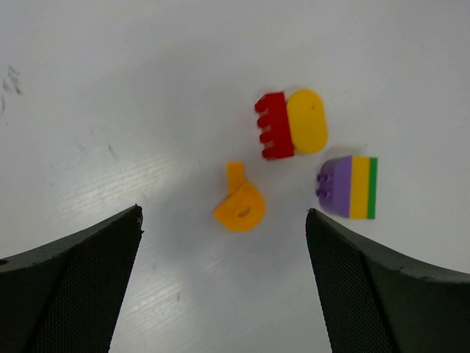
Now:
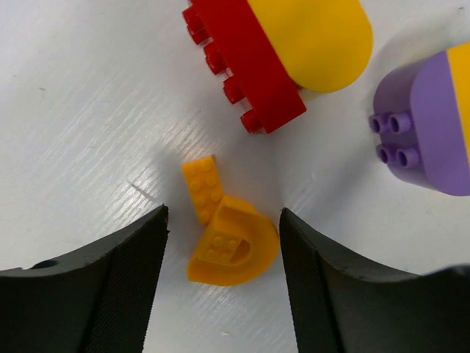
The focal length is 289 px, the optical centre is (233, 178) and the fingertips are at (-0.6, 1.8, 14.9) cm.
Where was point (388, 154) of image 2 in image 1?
[320, 192]
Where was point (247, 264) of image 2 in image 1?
[246, 219]
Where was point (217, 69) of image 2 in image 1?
[261, 126]
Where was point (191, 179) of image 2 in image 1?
[230, 170]
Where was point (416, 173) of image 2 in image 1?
[328, 202]
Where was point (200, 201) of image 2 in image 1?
[232, 182]
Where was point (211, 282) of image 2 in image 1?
[223, 222]
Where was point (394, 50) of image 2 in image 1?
[335, 150]
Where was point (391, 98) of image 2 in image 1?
[327, 169]
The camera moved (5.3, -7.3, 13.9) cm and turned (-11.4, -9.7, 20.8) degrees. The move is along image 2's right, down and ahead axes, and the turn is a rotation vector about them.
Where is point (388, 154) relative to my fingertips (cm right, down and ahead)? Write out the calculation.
In image 1: (320, 192)
Lens distortion: small
Corrected for the turn = (320, 192) rotated by (11.4, 9.7, -20.8) degrees = (367, 90)
Shift in y = 90 - 154 = -64 px
Pixels from centre = 90 - 178 = -88 px
Depth = (focal length * move down - pixels from centre * move ahead) / shift = (289 * (-7.3) - (-88) * 13.9) / (-64) = (-2109.7 - (-1223.2)) / (-64) = -886.5 / (-64) = 13.9 cm
Right of the camera = (x - centre x) * depth / focal length = (388 - 233) * 13.9 / 289 = 7.5 cm
Down from the camera = (y - centre y) * depth / focal length = (154 - 178) * 13.9 / 289 = -1.2 cm
From the fingertips = (right, down, depth) - fingertips = (7.5, -1.2, 13.9) - (-0.6, 1.8, 14.9) = (8.1, -3.0, -1.0) cm
Between the fingers? no
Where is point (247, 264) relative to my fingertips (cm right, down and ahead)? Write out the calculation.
In image 1: (246, 219)
Lens distortion: small
Corrected for the turn = (246, 219) rotated by (11.4, 9.7, -20.8) degrees = (298, 146)
Shift in y = 146 - 264 = -118 px
Pixels from centre = 146 - 178 = -32 px
Depth = (focal length * move down - pixels from centre * move ahead) / shift = (289 * (-7.3) - (-32) * 13.9) / (-118) = (-2109.7 - (-444.8)) / (-118) = -1664.9 / (-118) = 14.1 cm
Right of the camera = (x - centre x) * depth / focal length = (247 - 233) * 14.1 / 289 = 0.7 cm
Down from the camera = (y - centre y) * depth / focal length = (264 - 178) * 14.1 / 289 = 4.2 cm
From the fingertips = (right, down, depth) - fingertips = (0.7, 4.2, 14.1) - (-0.6, 1.8, 14.9) = (1.3, 2.4, -0.8) cm
Between the fingers? yes
